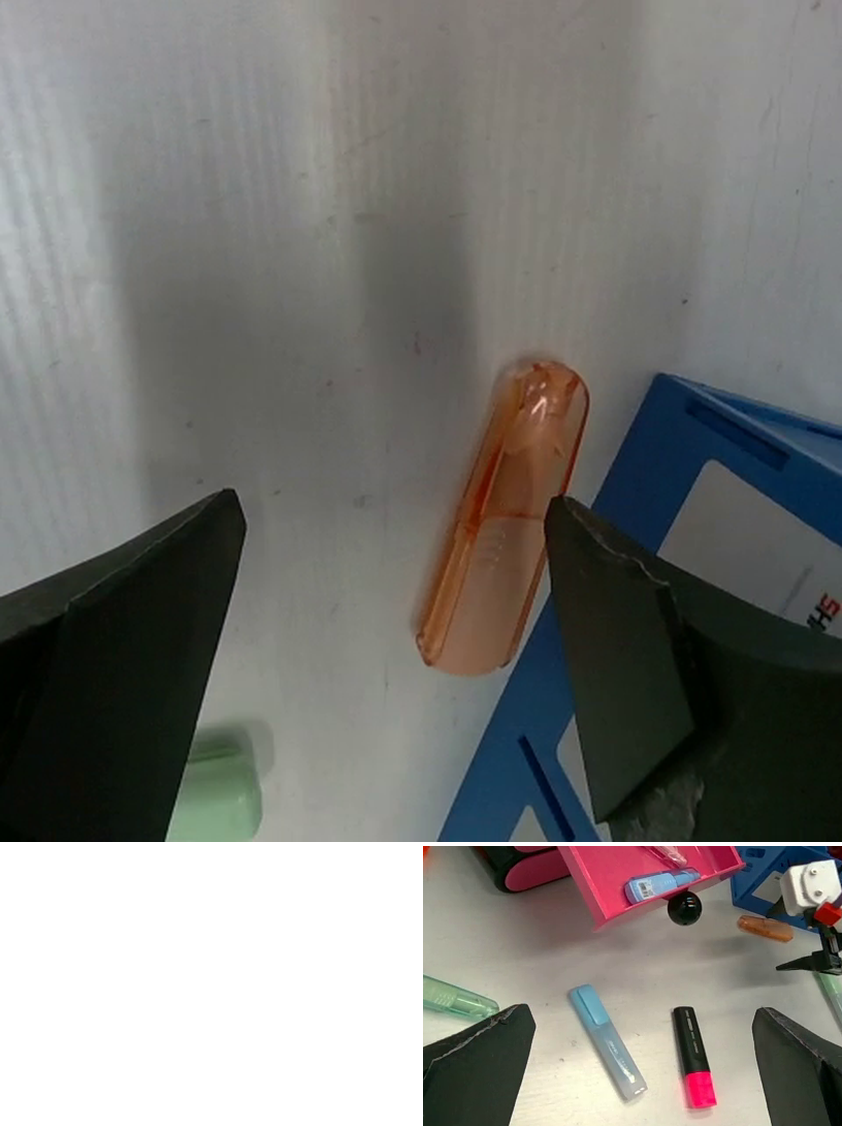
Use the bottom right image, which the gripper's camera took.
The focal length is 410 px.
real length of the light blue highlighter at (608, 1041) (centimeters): 11.7
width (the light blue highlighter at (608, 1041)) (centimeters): 2.5
